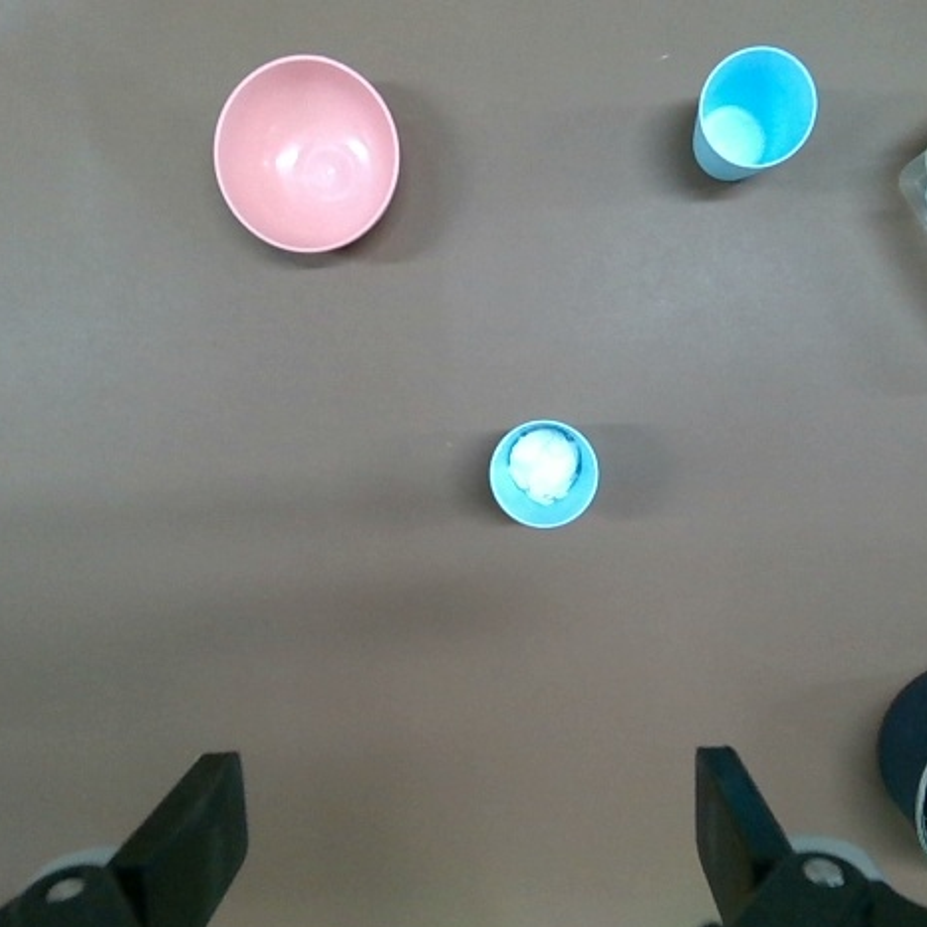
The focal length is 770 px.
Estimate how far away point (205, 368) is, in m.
0.622
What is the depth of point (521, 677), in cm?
65.0
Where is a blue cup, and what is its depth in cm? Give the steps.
Position in the image: (759, 100)
Endpoints: (697, 113), (816, 113)
Size in the image = 816 - 697 = 119 px
Actual size: about 8.7 cm
Depth = focal length * actual size / size in the image = 770 * 8.7 / 119 = 56.3 cm
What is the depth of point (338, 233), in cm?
58.0
